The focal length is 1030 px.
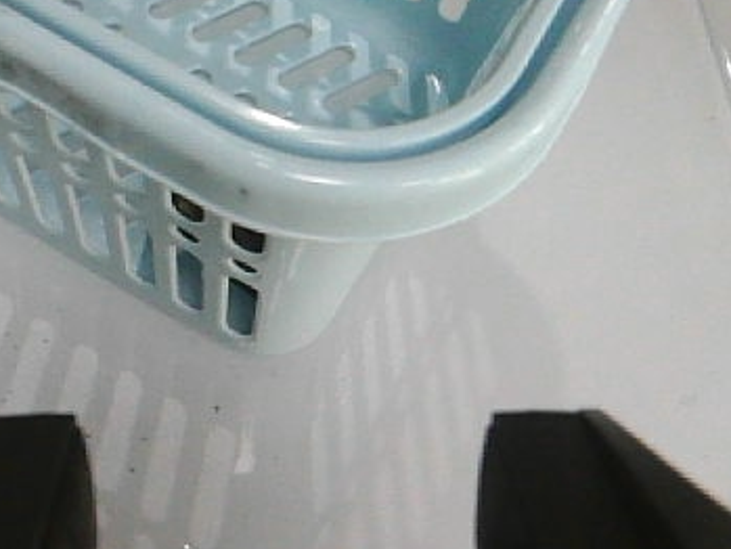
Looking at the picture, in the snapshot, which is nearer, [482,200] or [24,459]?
[24,459]

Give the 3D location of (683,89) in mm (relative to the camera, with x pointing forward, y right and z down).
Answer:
(478, 142, -84)

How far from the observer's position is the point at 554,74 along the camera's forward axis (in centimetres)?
22.7

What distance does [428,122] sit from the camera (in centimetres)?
21.4

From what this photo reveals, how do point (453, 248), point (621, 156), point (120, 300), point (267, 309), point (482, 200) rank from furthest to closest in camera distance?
point (621, 156) > point (453, 248) > point (120, 300) > point (267, 309) > point (482, 200)

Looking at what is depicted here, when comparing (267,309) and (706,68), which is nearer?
(267,309)

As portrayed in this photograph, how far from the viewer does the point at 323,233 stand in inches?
8.47

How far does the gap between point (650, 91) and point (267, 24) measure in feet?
0.571

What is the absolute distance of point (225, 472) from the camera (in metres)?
0.366

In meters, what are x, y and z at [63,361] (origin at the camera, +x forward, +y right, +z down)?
(0.370, -0.110, 0.032)

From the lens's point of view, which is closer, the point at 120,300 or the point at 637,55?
the point at 120,300

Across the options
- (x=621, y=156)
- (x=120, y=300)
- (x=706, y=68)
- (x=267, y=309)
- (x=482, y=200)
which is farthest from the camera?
(x=706, y=68)

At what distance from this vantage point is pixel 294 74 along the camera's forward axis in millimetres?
435

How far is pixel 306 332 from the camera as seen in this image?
36.2cm

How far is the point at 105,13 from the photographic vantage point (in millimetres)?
431

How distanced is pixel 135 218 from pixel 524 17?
0.130 metres

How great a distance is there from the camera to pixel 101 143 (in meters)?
0.221

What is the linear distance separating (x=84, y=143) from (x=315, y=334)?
0.127 meters

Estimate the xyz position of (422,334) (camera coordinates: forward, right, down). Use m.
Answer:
(0.402, 0.021, 0.023)

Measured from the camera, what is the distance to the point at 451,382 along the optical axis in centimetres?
39.6

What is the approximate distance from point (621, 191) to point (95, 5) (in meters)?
0.238

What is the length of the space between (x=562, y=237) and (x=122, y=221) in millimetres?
194

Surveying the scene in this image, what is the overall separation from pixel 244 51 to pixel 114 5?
61 mm
